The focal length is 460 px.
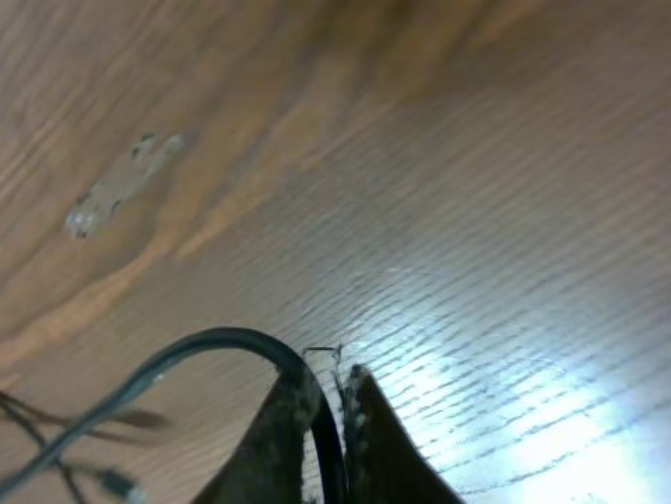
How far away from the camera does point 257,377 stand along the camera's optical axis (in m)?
0.222

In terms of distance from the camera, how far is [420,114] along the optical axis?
171 millimetres

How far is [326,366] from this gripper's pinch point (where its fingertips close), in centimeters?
11.7

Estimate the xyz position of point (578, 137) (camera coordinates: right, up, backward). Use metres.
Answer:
(0.085, 0.040, -0.161)

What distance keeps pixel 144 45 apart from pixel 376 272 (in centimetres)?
13.7

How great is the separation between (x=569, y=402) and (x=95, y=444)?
0.255 m

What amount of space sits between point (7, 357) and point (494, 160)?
0.937 ft

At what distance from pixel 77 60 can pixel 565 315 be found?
0.764 feet

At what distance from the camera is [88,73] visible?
0.197m

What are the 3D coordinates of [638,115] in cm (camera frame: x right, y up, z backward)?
(10.2, 4.6, -15.5)

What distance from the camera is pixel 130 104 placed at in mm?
196

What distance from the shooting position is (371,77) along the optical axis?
17.1 cm

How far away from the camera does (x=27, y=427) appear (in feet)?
0.896

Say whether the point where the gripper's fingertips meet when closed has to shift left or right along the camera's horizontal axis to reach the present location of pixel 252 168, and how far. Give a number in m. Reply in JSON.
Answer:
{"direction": "left", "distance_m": 0.031}

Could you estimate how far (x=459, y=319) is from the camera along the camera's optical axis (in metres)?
0.190

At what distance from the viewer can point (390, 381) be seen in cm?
20.5

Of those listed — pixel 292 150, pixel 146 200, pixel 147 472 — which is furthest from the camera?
pixel 147 472

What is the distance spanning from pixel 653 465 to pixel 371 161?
16.8cm

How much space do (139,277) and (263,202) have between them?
0.079 metres

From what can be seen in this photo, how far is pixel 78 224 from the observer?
0.221 meters

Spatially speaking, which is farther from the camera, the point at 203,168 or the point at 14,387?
the point at 14,387

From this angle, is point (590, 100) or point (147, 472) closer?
point (590, 100)

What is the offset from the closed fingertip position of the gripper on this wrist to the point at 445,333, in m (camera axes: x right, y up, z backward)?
(0.050, 0.000, -0.098)

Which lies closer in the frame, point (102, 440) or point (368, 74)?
point (368, 74)

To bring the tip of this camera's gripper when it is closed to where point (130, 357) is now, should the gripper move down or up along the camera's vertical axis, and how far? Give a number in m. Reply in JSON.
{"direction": "down", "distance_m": 0.022}

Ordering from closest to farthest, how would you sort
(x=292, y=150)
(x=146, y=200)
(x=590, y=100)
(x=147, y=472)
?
(x=590, y=100) → (x=292, y=150) → (x=146, y=200) → (x=147, y=472)

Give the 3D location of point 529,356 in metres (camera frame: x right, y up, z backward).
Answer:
(0.078, -0.042, -0.187)
